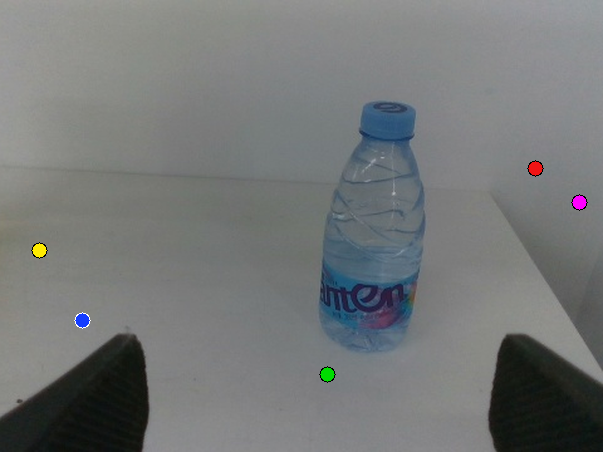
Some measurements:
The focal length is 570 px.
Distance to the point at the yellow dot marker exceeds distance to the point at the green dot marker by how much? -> 10.9 cm
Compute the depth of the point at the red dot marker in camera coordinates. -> 64.0 cm
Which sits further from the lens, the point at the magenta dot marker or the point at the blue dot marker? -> the point at the magenta dot marker
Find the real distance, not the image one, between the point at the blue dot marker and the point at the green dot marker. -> 18.1 cm
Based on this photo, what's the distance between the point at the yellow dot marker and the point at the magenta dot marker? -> 57.1 cm
